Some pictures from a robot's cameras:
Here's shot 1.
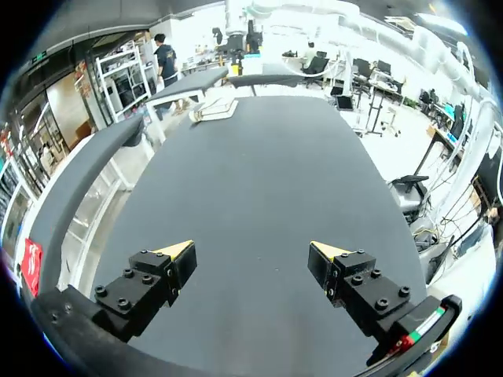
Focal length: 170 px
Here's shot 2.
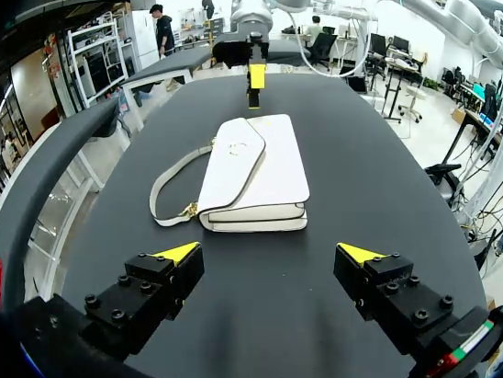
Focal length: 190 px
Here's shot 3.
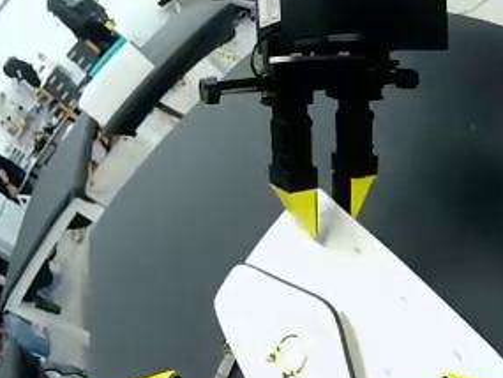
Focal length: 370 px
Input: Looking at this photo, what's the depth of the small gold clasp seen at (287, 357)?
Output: Close to 21.3 cm.
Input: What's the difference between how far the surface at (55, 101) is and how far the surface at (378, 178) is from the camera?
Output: About 472.7 cm further away.
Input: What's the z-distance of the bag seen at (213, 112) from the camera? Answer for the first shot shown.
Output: Depth: 62.7 cm.
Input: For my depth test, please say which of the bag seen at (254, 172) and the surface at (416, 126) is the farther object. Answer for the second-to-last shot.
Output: The surface at (416, 126) sits farther back.
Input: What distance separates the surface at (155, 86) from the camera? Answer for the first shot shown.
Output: Close to 340.1 cm.
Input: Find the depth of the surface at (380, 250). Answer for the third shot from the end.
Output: About 22.7 cm from the camera.
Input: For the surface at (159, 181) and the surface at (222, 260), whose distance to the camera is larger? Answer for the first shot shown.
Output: The surface at (159, 181), by depth.
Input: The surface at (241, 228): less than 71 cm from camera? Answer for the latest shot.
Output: Yes
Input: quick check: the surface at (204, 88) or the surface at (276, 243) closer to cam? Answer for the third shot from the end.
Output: That would be the surface at (276, 243).
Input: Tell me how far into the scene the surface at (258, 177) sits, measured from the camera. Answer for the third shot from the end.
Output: It's 38.9 cm away.
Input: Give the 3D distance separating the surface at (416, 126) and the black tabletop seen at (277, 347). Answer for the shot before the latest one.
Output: Estimated: 278.9 cm.
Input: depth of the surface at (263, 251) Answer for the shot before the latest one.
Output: Maybe 23.9 cm.
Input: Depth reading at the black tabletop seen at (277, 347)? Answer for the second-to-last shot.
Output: That's 15.6 cm.
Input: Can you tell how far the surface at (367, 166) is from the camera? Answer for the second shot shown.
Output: It's roughly 32.5 cm from the lens.
